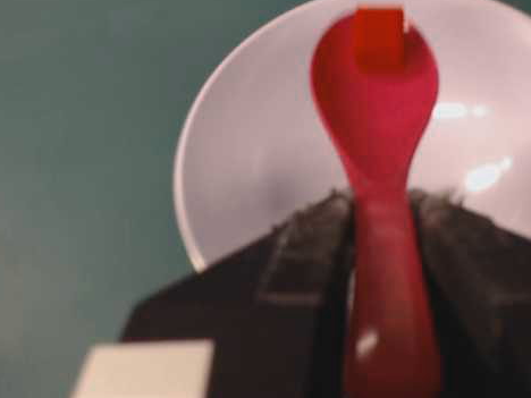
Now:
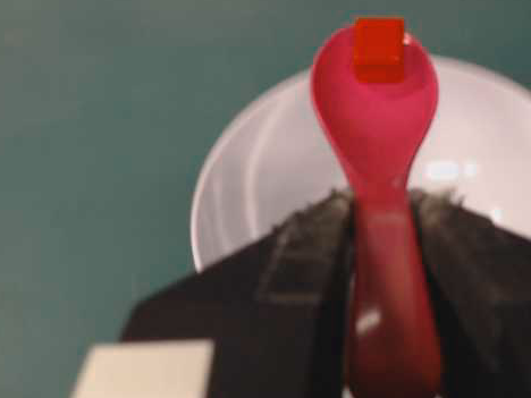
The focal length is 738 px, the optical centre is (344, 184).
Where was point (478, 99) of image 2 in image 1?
[490, 33]
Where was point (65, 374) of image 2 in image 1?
[61, 336]
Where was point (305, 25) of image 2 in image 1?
out of view
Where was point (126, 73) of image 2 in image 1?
out of view
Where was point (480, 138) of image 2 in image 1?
[493, 76]
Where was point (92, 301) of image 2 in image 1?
[84, 257]
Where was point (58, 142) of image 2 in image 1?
[38, 80]
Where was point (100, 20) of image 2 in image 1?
out of view
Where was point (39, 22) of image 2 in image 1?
out of view
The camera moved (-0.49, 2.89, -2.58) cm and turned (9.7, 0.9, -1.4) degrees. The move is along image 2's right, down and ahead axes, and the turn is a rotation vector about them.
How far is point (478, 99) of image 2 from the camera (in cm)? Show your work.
Match in image 1: (490, 33)
Lens distortion: small
With the camera's turn undone = (490, 33) rotated by (-9.7, -0.9, 1.4) degrees = (477, 164)
Disparity in y = 164 - 99 = 65 px
Pixels from centre = 164 - 184 = -20 px
Depth = (focal length * move down - pixels from centre * move ahead) / disparity = (738 * 2.89 - (-20) * (-2.58)) / 65 = (2132.82 - 51.6) / 65 = 2081.22 / 65 = 32.0 cm
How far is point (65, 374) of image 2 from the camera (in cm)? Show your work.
Match in image 1: (61, 336)
Lens distortion: small
With the camera's turn undone = (61, 336) rotated by (-9.7, -0.9, 1.4) degrees = (27, 466)
Disparity in y = 466 - 374 = 92 px
Pixels from centre = 466 - 184 = 282 px
Depth = (focal length * move down - pixels from centre * move ahead) / disparity = (738 * 2.89 - 282 * (-2.58)) / 92 = (2132.82 - (-727.56)) / 92 = 2860.38 / 92 = 31.1 cm
